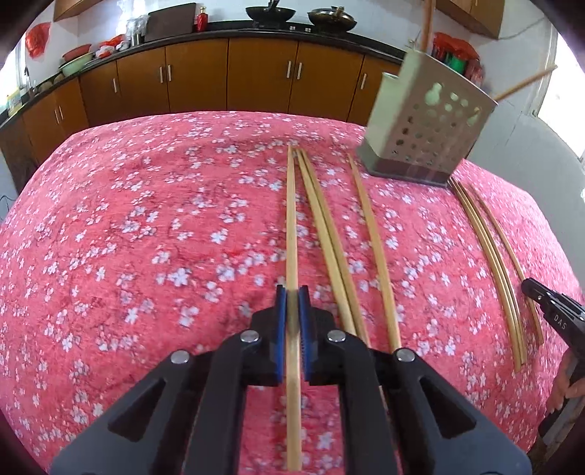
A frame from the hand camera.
What's the extra depth of the surface at (298, 53) beyond the grey perforated utensil holder at (424, 128), in centimetres? Round it. Format: JSON
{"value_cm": 75}
Please give distance of the red flowered cloth at (146, 238) from the grey perforated utensil holder at (424, 128). (in centimetres) Round it. Format: JSON
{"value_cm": 27}
Find the distance between the surface at (352, 329) and the surface at (272, 106). (in centimetres) Round it. Format: JSON
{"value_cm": 138}
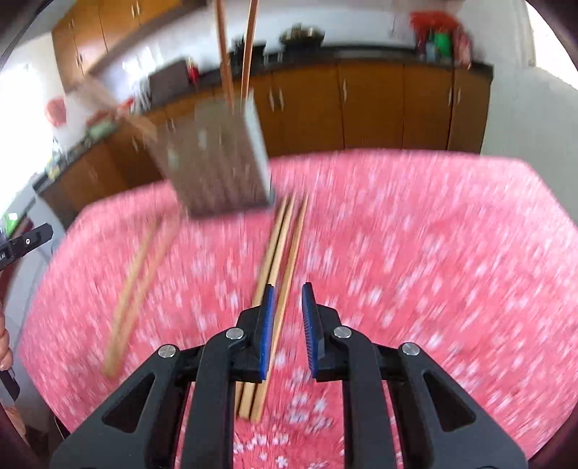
Please give distance of the holder at (217, 162) from the surface at (357, 246). (in centimetres) Round it. Format: JSON
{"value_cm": 18}
Find the distance between the surface at (173, 302) and the surface at (292, 372). (in centimetres) Round it. Format: JSON
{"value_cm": 15}
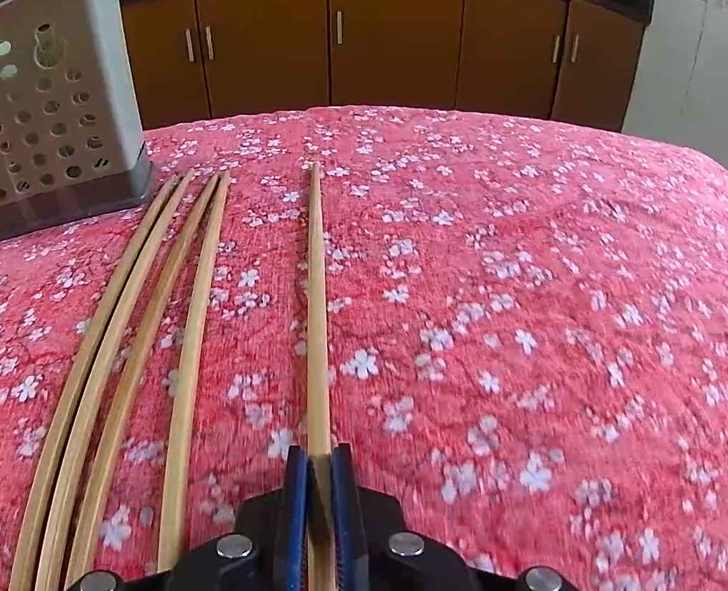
Please give distance of the loose chopsticks at (128, 371) from the surface at (92, 95). (in centimetres) Round it. Format: JSON
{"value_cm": 15}
Find the distance between the surface at (362, 183) and the surface at (44, 271). (in centimetres) Round it. Format: JSON
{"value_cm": 18}
